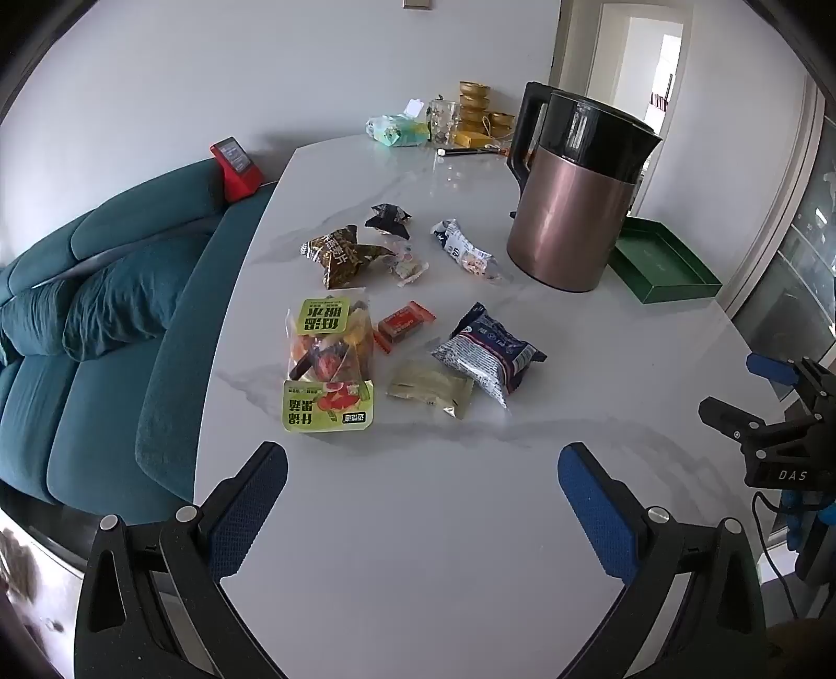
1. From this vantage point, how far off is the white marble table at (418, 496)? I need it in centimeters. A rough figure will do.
22 cm or so.
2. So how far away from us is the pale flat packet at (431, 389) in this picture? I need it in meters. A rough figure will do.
The pale flat packet at (431, 389) sits about 0.26 m away.
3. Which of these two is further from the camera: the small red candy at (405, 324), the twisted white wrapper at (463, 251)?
the twisted white wrapper
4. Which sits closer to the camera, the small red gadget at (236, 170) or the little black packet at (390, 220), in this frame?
The little black packet, I think.
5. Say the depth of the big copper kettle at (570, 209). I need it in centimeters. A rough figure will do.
That's 31 cm.
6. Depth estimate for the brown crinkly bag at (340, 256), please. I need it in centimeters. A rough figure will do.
The camera is 33 cm from the brown crinkly bag at (340, 256).
